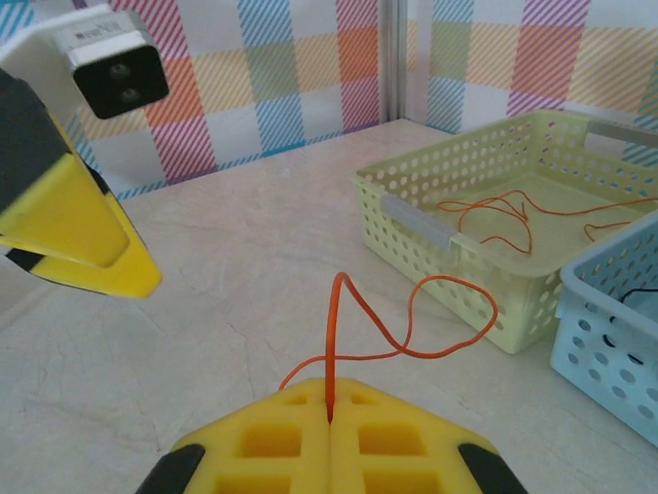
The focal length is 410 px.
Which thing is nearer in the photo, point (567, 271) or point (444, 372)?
point (567, 271)

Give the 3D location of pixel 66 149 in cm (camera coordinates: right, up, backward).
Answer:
(-8.9, 3.4, -13.7)

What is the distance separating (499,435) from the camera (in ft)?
0.801

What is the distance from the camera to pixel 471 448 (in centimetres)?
6.2

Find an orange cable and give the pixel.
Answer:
(331, 340)

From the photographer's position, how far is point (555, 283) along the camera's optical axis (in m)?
0.252

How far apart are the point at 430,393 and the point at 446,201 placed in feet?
0.852

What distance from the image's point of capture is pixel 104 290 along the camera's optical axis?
0.692ft

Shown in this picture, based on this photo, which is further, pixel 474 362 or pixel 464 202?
pixel 464 202

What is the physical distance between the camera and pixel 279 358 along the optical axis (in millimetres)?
312

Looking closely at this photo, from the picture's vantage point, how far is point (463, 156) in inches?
17.89

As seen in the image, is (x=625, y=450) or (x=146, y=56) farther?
(x=625, y=450)

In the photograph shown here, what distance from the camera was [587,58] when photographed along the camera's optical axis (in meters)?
0.493

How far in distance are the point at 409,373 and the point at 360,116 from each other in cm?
62.8

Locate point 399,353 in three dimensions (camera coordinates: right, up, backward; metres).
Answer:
(0.057, -0.079, -0.305)

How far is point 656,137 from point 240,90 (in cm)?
55.8

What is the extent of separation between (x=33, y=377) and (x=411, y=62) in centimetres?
74.1

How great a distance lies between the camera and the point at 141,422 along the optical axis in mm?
275
